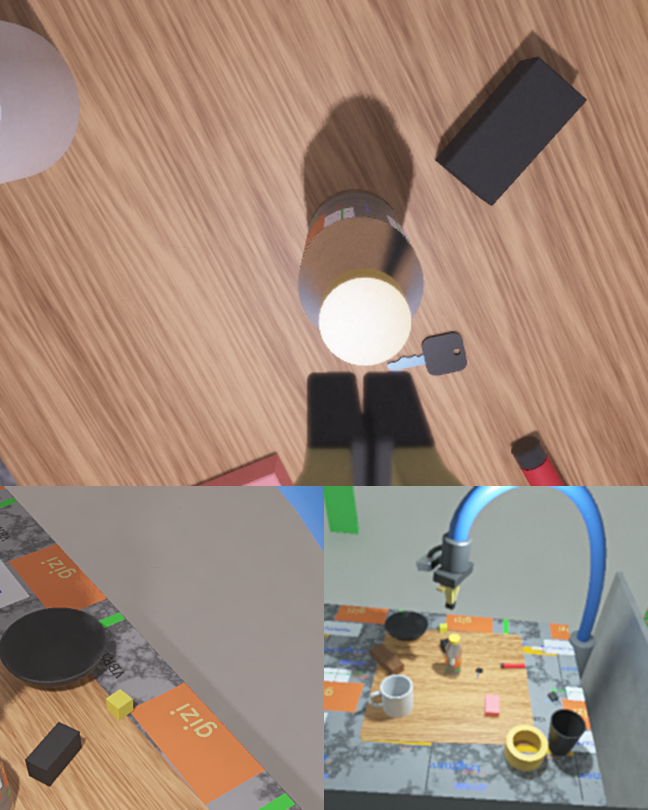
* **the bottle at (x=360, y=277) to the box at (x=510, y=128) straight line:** 140mm.
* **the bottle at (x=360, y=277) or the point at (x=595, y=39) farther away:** The point at (x=595, y=39).
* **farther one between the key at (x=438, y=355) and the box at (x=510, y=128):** The key.
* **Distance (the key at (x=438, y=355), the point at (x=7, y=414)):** 251mm.
